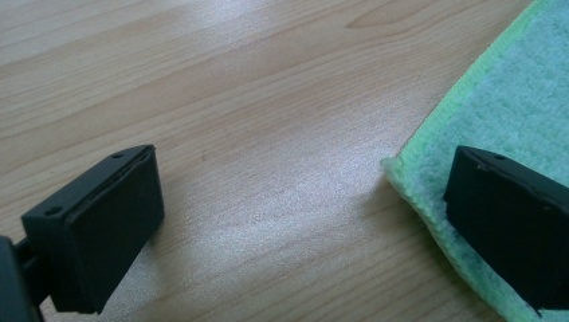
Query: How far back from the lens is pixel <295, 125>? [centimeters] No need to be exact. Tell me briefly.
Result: The z-distance from the camera to pixel <295, 125> is 11 cm.
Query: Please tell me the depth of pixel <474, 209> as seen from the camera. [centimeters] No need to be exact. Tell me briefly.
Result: Along the camera's viewing axis, pixel <474, 209> is 8 cm out.
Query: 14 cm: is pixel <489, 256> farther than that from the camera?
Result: no
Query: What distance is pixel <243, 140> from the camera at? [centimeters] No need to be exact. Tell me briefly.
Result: The estimated depth of pixel <243, 140> from the camera is 11 cm.
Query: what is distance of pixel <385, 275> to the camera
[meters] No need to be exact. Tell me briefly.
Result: Measured from the camera, pixel <385, 275> is 0.09 m away.
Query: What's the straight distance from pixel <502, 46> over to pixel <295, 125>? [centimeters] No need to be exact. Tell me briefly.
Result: Between pixel <502, 46> and pixel <295, 125>, the distance is 8 cm.
